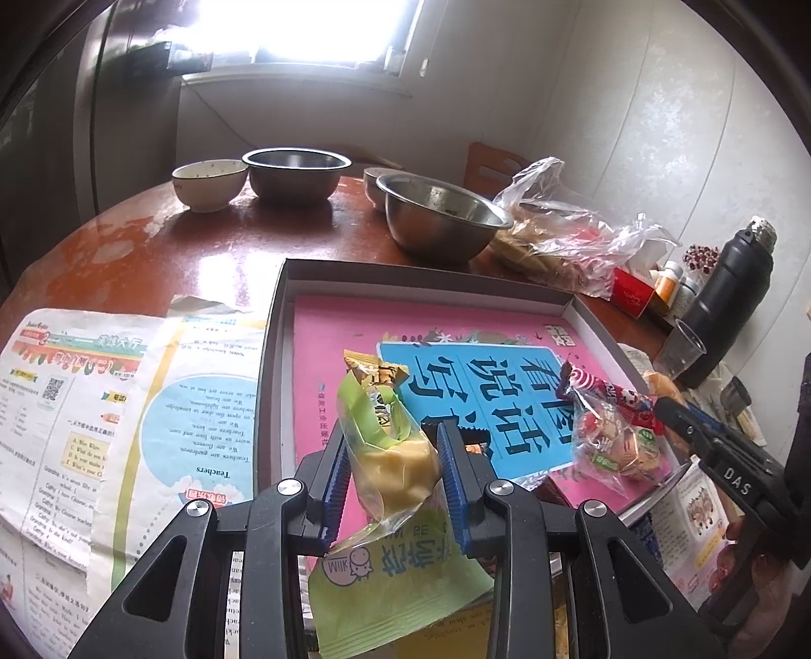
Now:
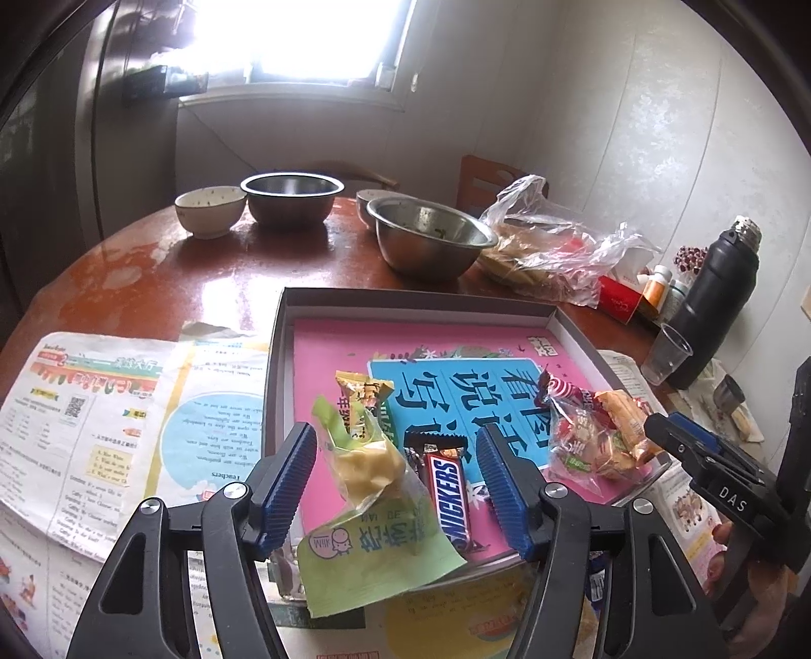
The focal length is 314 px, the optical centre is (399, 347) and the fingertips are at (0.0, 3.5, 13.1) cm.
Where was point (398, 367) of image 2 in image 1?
[410, 350]
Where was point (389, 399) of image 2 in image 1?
[401, 385]
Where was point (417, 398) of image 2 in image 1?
[433, 385]
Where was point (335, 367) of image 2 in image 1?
[342, 347]
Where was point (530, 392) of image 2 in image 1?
[550, 383]
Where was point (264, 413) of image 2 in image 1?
[258, 399]
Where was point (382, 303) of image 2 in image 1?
[392, 280]
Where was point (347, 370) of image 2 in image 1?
[357, 351]
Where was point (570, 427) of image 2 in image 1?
[598, 422]
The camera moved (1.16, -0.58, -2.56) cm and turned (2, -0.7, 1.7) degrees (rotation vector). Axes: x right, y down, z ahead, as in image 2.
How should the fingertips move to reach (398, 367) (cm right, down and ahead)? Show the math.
Same point in image 1: (410, 350)
Lens distortion: small
Corrected for the turn = (410, 350) rotated by (-2, 0.7, -1.7) degrees = (414, 361)
Disparity in x = 414 - 398 = 16 px
Pixels from centre = 414 - 399 = 15 px
Depth = (focal length * move right - pixels from centre * move ahead) / disparity = (314 * 1.16 - 15 * (-2.56)) / 16 = (364.24 - (-38.4)) / 16 = 402.64 / 16 = 25.2 cm
Right of the camera = (x - centre x) * depth / focal length = (398 - 399) * 25.2 / 314 = -0.1 cm
Down from the camera = (y - centre y) * depth / focal length = (367 - 347) * 25.2 / 314 = 1.6 cm
Offset = (right, down, depth) - fingertips = (-0.1, 1.6, 25.2) - (0.0, 3.5, 13.1) = (-0.1, -1.9, 12.1) cm
Between the fingers? no
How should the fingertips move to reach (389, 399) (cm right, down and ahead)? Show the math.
Same point in image 1: (401, 385)
Lens distortion: small
Corrected for the turn = (401, 385) rotated by (-2, 0.7, -1.7) degrees = (406, 396)
Disparity in x = 406 - 389 = 17 px
Pixels from centre = 406 - 399 = 7 px
Depth = (focal length * move right - pixels from centre * move ahead) / disparity = (314 * 1.16 - 7 * (-2.56)) / 17 = (364.24 - (-17.92)) / 17 = 382.16 / 17 = 22.5 cm
Right of the camera = (x - centre x) * depth / focal length = (389 - 399) * 22.5 / 314 = -0.7 cm
Down from the camera = (y - centre y) * depth / focal length = (399 - 347) * 22.5 / 314 = 3.7 cm
Offset = (right, down, depth) - fingertips = (-0.7, 3.7, 22.5) - (0.0, 3.5, 13.1) = (-0.7, 0.2, 9.4) cm
Between the fingers? no
